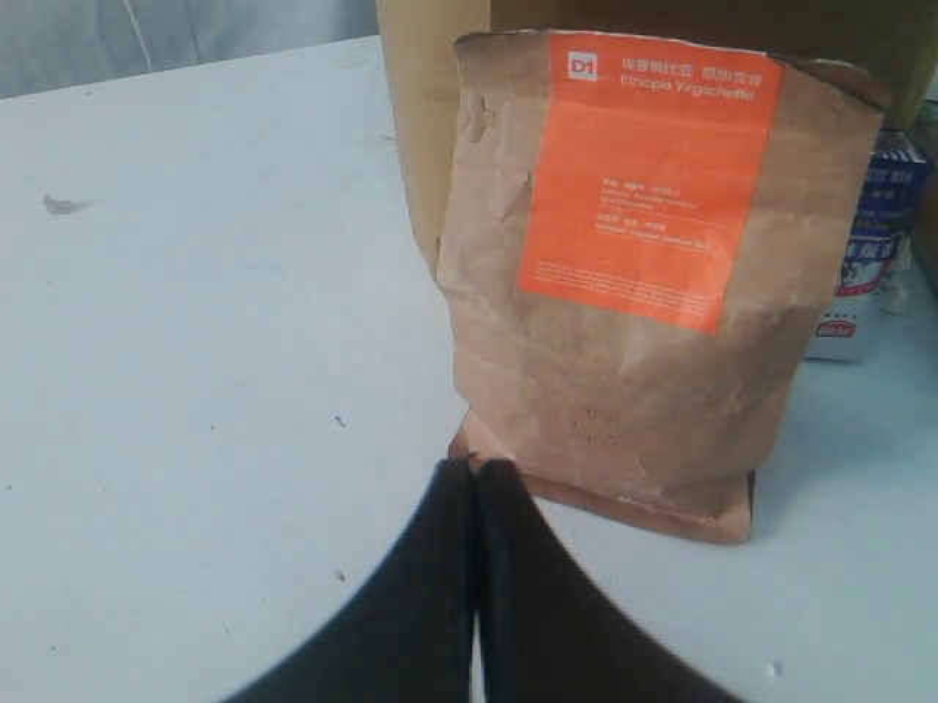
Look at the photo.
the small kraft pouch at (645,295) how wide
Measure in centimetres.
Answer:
About 11.8 centimeters.
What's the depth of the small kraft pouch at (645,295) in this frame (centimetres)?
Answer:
About 22.3 centimeters.
